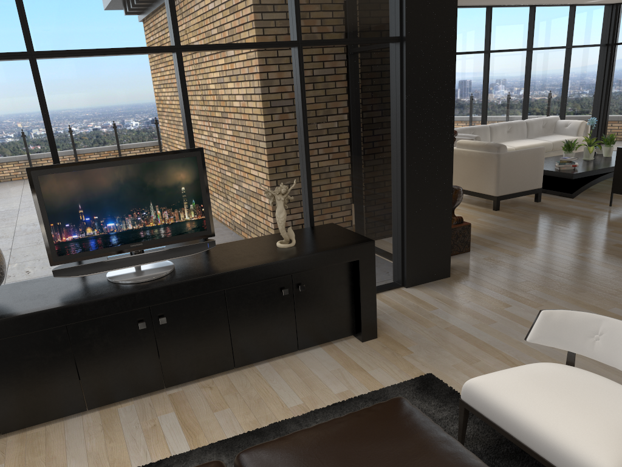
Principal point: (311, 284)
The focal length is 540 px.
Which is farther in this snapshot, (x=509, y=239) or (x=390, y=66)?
(x=509, y=239)

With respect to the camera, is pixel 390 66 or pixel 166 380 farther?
pixel 390 66

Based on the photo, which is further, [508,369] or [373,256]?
[373,256]

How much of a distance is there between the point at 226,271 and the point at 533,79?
8884 millimetres

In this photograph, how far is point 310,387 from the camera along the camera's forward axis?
335cm

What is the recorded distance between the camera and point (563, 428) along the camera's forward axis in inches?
82.9

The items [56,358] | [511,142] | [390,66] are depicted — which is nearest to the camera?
[56,358]

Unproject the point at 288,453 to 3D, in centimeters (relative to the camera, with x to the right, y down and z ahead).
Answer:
(-8, 64, 203)

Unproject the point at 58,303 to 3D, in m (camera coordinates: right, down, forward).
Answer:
(-1.39, 0.10, 2.94)

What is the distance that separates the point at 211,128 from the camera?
3.73m

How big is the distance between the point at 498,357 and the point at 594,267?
2.06 metres

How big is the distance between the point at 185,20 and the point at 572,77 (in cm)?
924

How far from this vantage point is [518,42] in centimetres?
948

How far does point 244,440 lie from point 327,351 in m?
1.09

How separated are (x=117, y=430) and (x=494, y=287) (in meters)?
3.23

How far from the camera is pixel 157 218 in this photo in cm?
327

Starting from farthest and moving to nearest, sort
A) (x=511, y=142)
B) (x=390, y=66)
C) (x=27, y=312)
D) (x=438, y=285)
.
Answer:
(x=511, y=142)
(x=438, y=285)
(x=390, y=66)
(x=27, y=312)

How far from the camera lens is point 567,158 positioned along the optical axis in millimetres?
7603

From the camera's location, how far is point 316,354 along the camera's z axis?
12.3ft

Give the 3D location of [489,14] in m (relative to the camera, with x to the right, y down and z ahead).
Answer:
(3.01, -4.54, 9.01)

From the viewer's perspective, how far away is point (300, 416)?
3043mm

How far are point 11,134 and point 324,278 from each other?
212 cm

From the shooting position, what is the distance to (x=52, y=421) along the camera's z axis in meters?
3.19
